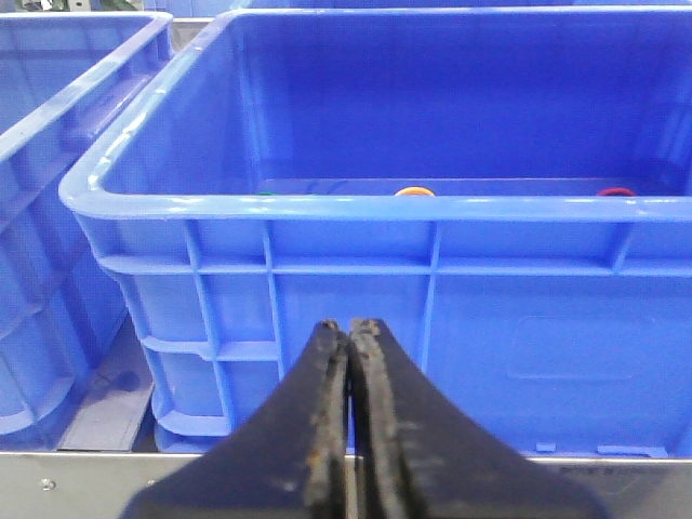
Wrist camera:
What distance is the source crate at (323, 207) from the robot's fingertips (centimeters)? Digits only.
8.9
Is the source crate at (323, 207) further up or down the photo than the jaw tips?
up
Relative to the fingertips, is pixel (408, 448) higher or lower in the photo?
lower
